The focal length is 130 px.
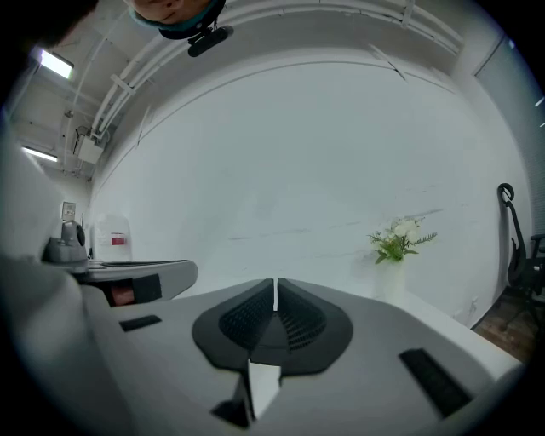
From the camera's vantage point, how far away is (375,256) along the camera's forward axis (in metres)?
0.393

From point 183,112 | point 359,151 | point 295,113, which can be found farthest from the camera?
point 183,112

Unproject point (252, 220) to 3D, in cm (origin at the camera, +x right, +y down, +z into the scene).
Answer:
(-8.4, 1.0, 50.2)

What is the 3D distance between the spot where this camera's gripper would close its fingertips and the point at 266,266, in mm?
394

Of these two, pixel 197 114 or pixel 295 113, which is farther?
pixel 197 114

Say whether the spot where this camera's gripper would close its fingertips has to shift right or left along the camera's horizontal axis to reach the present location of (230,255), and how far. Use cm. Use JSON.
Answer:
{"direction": "left", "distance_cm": 17.4}

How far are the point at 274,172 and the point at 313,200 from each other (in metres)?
0.191

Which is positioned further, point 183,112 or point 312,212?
point 183,112

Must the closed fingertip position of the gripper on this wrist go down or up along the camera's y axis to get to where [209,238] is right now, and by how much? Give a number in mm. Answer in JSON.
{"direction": "down", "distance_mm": 43}

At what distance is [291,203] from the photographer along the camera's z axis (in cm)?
47.6

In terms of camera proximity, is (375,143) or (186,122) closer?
(375,143)

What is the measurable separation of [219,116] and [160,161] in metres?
0.520

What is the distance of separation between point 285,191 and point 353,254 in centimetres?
34.5

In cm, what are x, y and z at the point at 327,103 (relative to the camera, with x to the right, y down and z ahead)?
(26.2, -55.9, 48.1)

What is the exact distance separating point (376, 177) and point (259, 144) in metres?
0.512

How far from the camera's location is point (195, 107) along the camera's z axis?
676 millimetres

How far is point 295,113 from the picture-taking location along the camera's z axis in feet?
1.667

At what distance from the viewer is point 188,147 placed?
0.629 m

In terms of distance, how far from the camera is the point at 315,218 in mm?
453

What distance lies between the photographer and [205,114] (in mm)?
636

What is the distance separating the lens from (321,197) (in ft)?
1.493

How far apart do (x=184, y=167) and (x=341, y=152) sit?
0.795 metres

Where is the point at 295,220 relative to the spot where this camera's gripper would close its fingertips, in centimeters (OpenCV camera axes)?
(8.5, -4.0, 36.1)

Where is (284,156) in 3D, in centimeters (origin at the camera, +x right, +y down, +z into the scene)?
(4.5, -25.2, 49.9)

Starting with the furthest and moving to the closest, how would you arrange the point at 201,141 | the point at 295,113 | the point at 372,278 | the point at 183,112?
the point at 183,112 → the point at 201,141 → the point at 295,113 → the point at 372,278

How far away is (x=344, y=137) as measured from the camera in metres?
0.453

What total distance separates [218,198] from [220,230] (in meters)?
0.141
